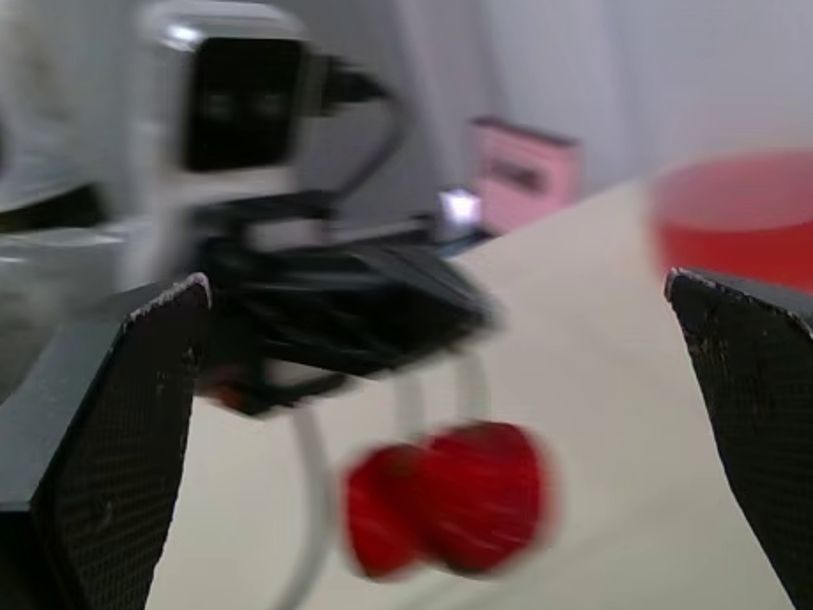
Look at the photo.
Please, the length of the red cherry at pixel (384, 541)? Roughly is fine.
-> 3cm
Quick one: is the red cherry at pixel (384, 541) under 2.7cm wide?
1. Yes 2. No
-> 1. Yes
